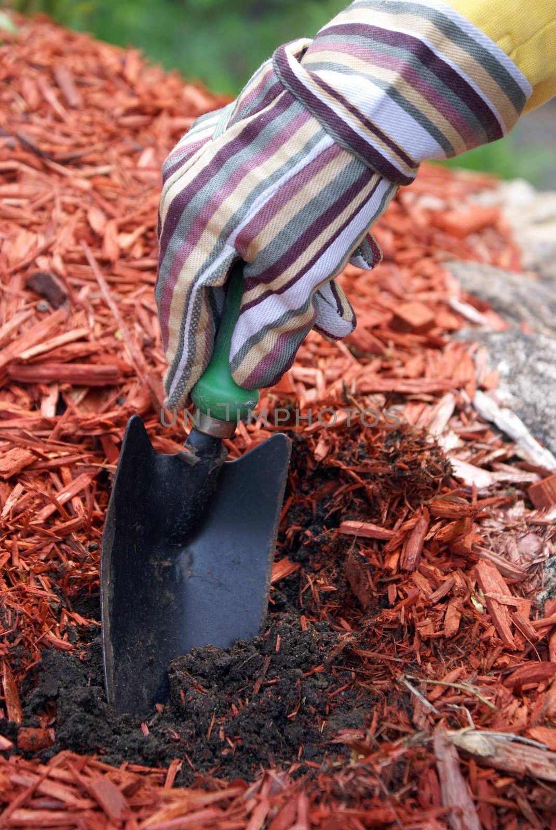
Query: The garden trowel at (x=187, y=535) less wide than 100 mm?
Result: Yes
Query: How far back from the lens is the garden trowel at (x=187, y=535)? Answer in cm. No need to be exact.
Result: The garden trowel at (x=187, y=535) sits about 51 cm away.
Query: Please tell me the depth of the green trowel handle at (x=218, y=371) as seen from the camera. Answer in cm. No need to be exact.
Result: It's about 46 cm away.
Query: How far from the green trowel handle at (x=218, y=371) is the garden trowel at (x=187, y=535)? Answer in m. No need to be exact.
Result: Somewhere around 0.10 m.
